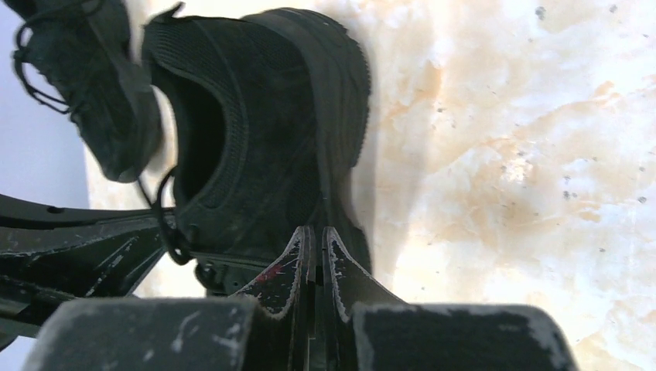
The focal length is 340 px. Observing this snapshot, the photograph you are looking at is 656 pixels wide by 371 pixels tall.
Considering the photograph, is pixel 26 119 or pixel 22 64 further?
pixel 26 119

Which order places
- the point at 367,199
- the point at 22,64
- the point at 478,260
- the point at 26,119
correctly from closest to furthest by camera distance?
the point at 478,260
the point at 367,199
the point at 22,64
the point at 26,119

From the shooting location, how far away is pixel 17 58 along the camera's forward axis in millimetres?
363

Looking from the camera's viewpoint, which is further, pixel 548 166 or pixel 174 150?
pixel 174 150

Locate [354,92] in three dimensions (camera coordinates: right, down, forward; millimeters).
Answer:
(16, -57, 201)

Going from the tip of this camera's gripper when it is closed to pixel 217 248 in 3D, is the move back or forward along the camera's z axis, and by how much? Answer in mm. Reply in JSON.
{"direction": "forward", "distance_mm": 42}

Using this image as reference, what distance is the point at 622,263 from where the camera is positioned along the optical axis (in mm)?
141

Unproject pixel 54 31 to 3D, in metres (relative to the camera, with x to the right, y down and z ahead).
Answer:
(-0.306, -0.175, 0.370)

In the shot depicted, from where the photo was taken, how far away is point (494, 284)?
0.175m

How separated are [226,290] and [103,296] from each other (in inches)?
3.68

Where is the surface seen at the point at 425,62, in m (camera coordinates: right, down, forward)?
(0.055, -0.071, 0.187)

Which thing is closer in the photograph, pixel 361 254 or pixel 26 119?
pixel 361 254

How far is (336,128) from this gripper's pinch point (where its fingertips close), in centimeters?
7.0

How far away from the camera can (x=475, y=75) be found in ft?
0.561

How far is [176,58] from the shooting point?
5.92 inches

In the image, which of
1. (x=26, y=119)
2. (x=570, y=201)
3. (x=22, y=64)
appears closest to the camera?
(x=570, y=201)

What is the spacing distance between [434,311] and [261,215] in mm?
154

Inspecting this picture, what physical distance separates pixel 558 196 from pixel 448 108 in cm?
6.9

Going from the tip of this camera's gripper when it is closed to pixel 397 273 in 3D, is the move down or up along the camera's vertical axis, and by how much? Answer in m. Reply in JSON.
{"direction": "down", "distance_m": 0.034}

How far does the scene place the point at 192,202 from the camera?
0.175 metres

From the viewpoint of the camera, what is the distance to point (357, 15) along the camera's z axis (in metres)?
0.213

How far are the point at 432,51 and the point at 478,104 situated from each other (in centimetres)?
4.0

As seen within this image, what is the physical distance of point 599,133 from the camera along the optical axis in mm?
141

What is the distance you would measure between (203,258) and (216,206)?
0.134ft

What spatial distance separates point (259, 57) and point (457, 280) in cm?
16.0

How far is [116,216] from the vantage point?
8.62 inches

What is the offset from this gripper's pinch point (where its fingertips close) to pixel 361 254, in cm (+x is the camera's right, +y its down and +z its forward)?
(2.6, 2.3, 7.1)
